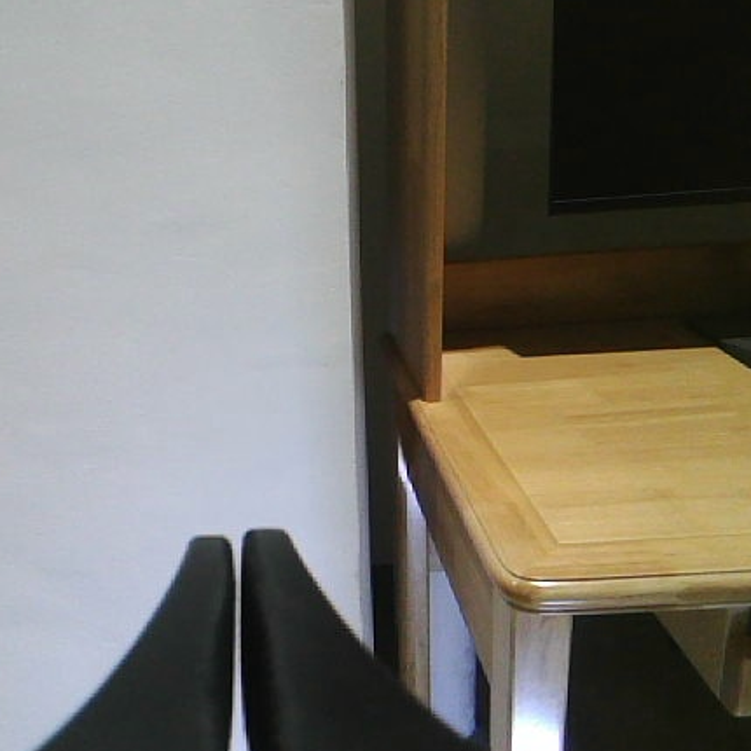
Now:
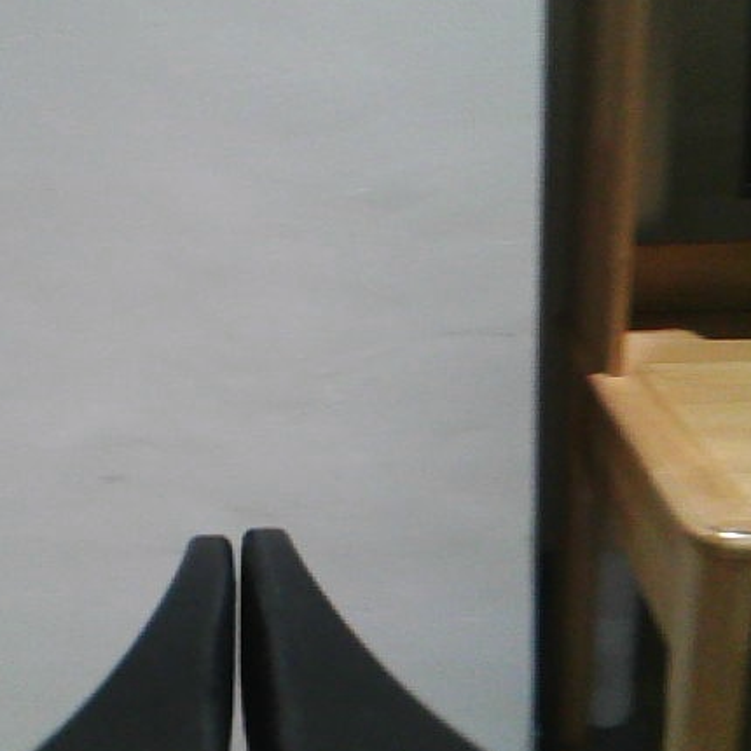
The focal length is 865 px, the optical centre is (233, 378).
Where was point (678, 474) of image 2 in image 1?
[490, 513]
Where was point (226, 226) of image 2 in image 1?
[13, 255]
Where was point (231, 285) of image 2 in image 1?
[24, 321]
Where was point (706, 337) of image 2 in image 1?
[520, 355]
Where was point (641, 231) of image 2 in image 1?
[454, 249]
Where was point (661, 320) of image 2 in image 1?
[478, 338]
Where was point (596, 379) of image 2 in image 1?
[415, 406]
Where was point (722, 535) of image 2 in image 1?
[532, 584]
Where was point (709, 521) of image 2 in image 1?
[520, 568]
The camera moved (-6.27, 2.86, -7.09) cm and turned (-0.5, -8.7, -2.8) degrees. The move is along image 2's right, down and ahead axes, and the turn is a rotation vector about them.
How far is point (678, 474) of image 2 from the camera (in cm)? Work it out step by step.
In image 1: (490, 513)
Lens distortion: small
Without the rotation = (490, 513) rotated by (0.5, 8.7, 2.8) degrees = (633, 529)
Parallax in y = 529 - 474 = 55 px
Pixels from centre = 529 - 378 = 151 px
Depth = (focal length × move down - pixels from centre × move ahead) / parallax = (865 × 2.86 - 151 × (-7.09)) / 55 = (2473.9 - (-1070.59)) / 55 = 3544.49 / 55 = 64.4 cm
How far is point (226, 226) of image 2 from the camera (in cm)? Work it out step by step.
In image 1: (13, 255)
Lens distortion: small
Without the rotation = (13, 255) rotated by (0.5, 8.7, 2.8) degrees = (155, 243)
Parallax in x = 155 - 226 = -71 px
Pixels from centre = 155 - 233 = -78 px
Depth = (focal length × move right - pixels from centre × move ahead) / parallax = (865 × (-6.27) - (-78) × (-7.09)) / (-71) = (-5423.55 - 553.02) / (-71) = -5976.57 / (-71) = 84.2 cm
